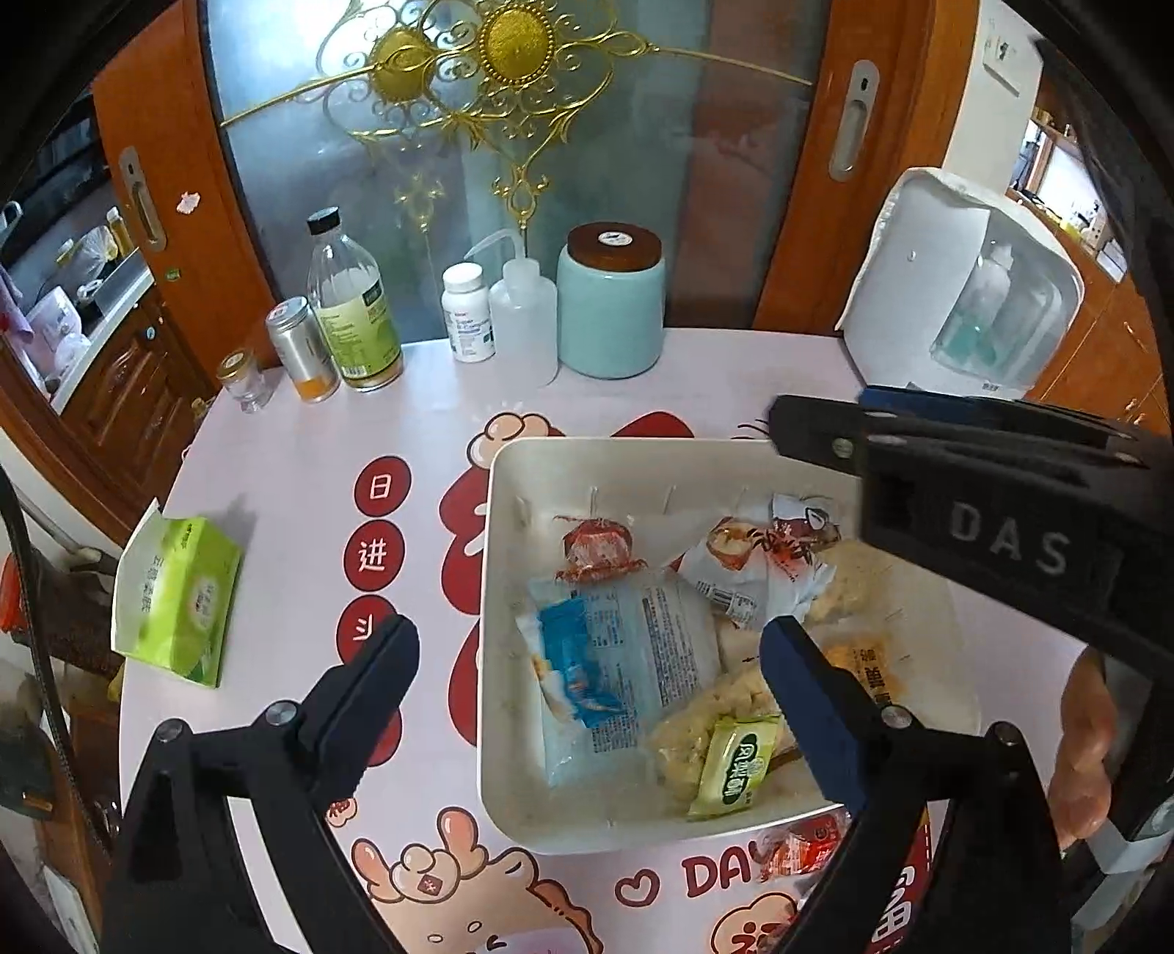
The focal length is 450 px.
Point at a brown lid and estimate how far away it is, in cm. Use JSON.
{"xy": [614, 249], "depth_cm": 35.0}
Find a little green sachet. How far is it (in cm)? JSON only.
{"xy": [734, 764], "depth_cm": 20.2}
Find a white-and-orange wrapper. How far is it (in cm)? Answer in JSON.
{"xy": [742, 566], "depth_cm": 28.1}
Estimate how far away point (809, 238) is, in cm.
42.1
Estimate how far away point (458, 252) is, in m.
0.43
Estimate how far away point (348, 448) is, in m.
0.39
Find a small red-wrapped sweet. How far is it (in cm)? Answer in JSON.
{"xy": [599, 547], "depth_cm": 29.1}
